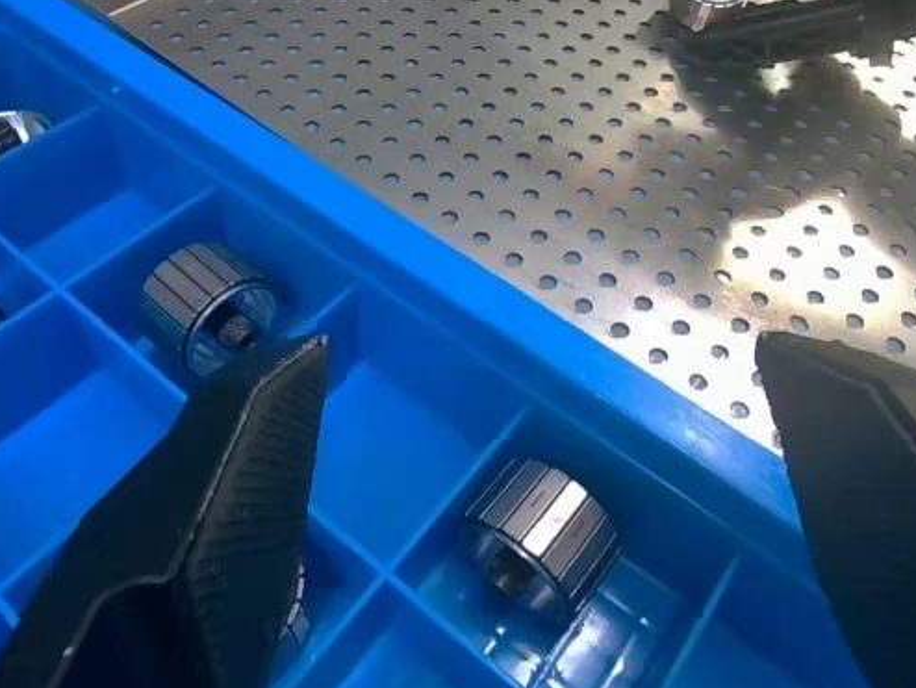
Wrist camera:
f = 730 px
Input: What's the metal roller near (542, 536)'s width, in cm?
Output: Just about 3.2 cm.
